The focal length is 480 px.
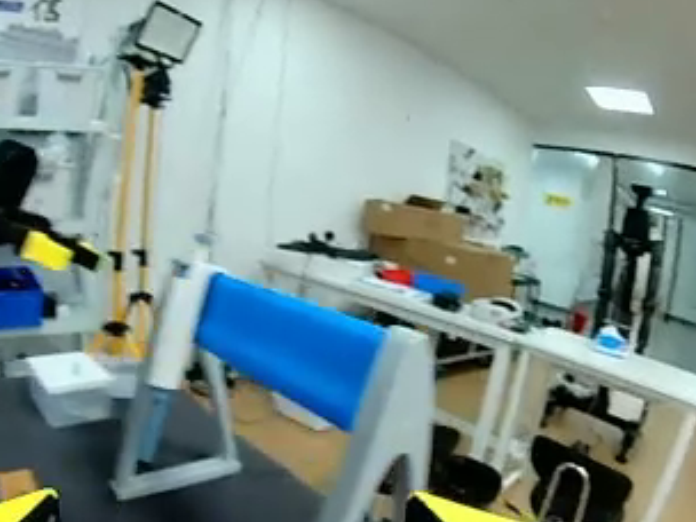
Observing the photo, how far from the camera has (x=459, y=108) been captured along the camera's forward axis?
4502 millimetres

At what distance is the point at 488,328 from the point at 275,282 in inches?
65.05

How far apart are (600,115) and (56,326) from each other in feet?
18.113

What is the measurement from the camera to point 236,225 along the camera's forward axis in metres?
2.895

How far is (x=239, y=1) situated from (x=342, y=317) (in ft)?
9.719

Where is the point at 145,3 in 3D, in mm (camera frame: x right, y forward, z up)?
(-1023, 2263, 1490)

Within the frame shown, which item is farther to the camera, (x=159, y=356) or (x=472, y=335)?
(x=472, y=335)

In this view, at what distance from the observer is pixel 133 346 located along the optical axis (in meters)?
1.867

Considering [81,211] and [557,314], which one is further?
[557,314]

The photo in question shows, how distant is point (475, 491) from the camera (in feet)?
5.138

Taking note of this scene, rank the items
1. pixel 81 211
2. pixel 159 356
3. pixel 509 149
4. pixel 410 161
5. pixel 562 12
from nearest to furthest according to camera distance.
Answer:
pixel 159 356 < pixel 81 211 < pixel 562 12 < pixel 410 161 < pixel 509 149

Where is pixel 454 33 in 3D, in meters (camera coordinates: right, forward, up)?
(0.937, 3.557, 1.836)

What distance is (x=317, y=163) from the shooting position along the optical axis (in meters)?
3.298

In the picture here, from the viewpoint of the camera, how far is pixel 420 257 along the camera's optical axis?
3431mm

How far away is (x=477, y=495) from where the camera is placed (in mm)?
1539

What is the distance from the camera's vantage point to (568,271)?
18.408 feet

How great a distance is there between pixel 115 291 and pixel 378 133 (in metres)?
2.539

